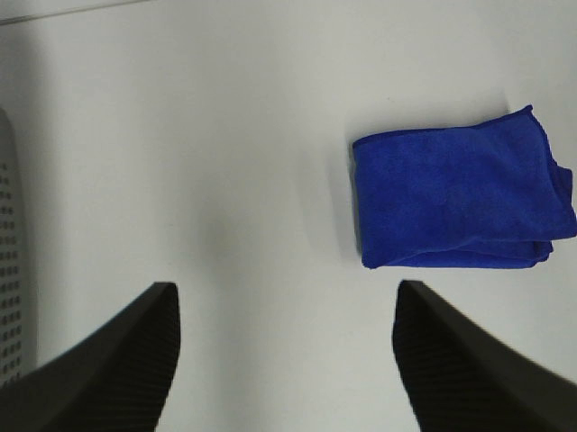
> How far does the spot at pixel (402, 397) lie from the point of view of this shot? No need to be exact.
It's 0.39 m away.
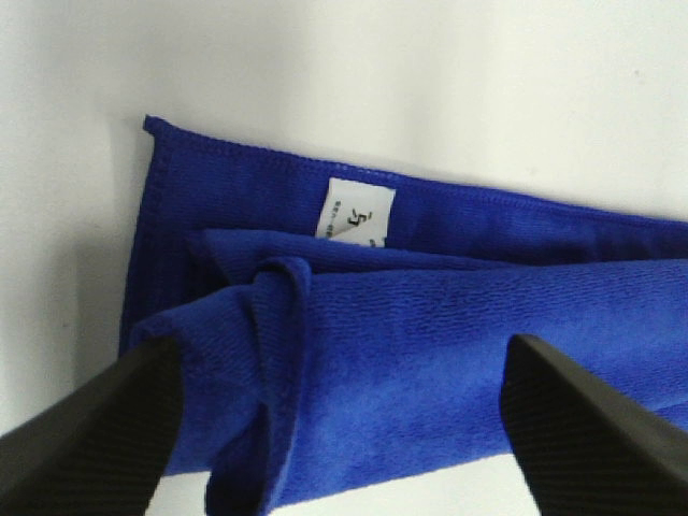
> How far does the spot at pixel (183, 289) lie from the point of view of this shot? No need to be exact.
It's 0.17 m away.
